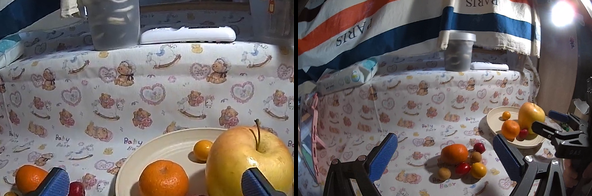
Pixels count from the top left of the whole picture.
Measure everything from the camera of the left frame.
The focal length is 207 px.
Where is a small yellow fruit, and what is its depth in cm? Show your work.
Pixel: (202, 149)
Edges: (198, 159), (205, 139)
Size in pixels = sqrt((205 - 198)**2 + (159 - 139)**2) = 21 px
Physical size ~ 2.7 cm
Depth = focal length * physical size / size in pixels = 207 * 2.7 / 21 = 26.6 cm
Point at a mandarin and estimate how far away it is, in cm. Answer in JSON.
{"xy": [163, 183], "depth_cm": 18.5}
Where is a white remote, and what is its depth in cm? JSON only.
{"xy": [187, 34], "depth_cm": 27.7}
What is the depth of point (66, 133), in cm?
34.4
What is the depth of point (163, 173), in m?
0.193
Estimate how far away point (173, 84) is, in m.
0.291
